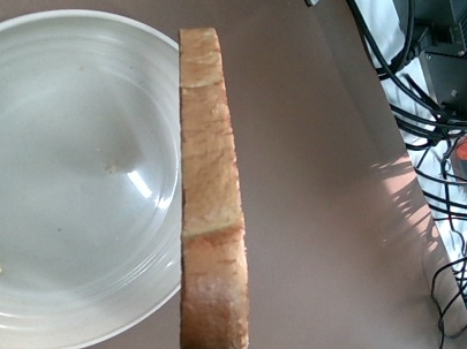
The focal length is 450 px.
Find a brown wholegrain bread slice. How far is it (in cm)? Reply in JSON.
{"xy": [213, 298], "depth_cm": 12.2}
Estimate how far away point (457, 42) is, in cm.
41.2
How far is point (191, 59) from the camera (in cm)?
16.8
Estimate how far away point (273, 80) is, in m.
0.343
